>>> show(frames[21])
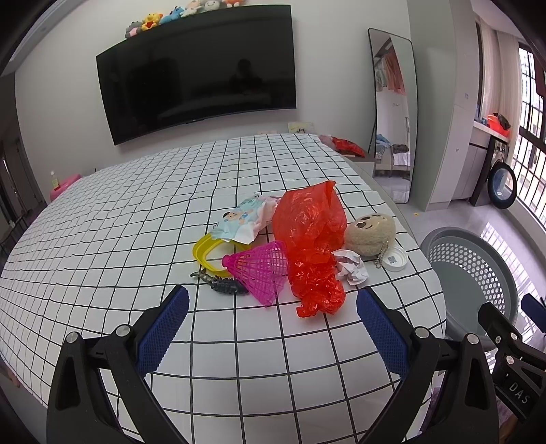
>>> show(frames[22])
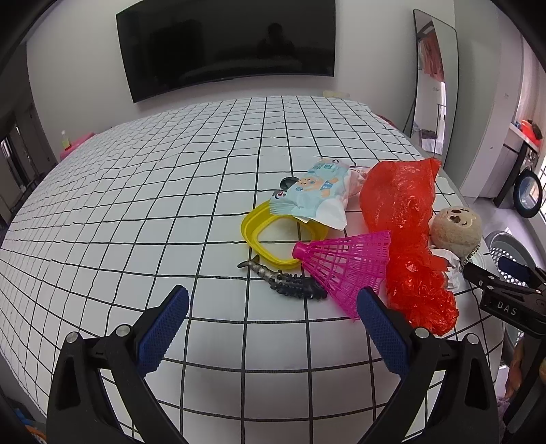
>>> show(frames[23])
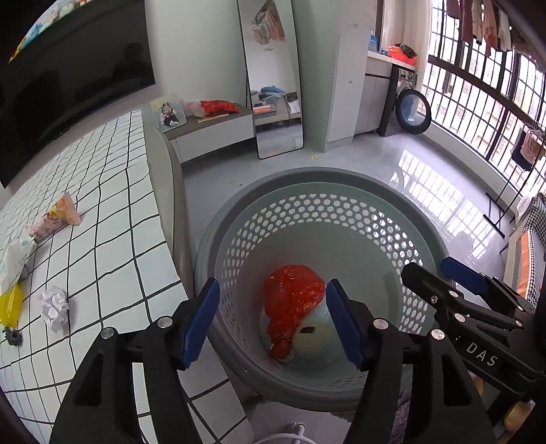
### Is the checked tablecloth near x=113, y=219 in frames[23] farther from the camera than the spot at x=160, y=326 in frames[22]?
Yep.

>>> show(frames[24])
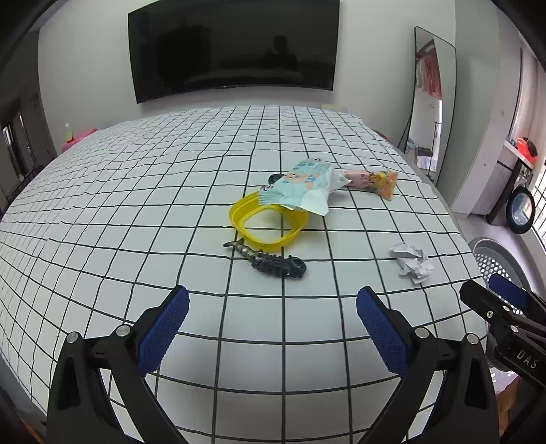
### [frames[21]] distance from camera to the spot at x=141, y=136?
1264 millimetres.

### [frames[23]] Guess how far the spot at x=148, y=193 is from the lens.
195 millimetres.

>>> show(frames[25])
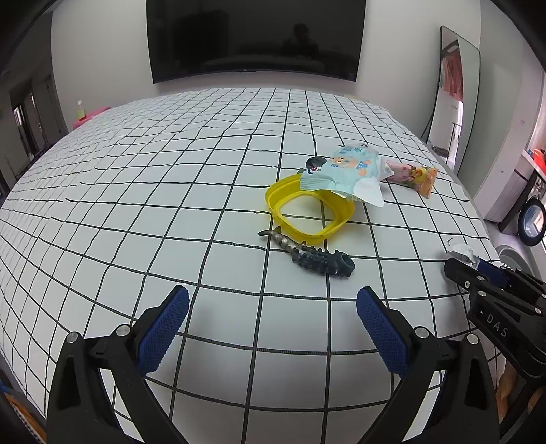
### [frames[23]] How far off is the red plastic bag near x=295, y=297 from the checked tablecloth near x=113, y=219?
294 millimetres.

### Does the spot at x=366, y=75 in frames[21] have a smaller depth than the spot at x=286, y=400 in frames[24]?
Nope.

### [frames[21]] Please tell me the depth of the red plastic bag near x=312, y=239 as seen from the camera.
220 millimetres.

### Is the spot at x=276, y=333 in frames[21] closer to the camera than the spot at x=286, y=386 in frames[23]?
Nope.

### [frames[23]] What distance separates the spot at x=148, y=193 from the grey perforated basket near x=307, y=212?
212 millimetres.

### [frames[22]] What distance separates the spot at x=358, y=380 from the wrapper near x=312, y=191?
154 millimetres.

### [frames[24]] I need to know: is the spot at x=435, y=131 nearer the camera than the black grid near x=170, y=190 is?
Nope.

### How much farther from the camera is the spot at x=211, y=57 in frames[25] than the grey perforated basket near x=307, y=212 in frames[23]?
670 millimetres.

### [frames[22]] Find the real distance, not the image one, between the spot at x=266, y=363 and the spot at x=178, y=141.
420 millimetres.

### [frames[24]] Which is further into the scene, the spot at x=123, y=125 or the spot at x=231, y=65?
The spot at x=231, y=65.

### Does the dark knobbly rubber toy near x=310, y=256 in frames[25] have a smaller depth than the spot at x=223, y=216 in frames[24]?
Yep.

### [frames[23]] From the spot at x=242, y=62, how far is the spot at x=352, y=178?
1435 millimetres.

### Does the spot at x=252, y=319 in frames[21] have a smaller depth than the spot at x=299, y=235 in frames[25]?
Nope.

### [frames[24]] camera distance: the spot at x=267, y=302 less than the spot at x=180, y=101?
Yep.

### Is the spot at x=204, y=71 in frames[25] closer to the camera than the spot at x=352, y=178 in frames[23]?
Nope.

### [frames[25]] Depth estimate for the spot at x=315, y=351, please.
114 millimetres.

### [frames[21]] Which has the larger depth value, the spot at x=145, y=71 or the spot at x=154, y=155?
The spot at x=145, y=71.

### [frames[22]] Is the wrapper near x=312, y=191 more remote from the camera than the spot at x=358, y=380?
Yep.

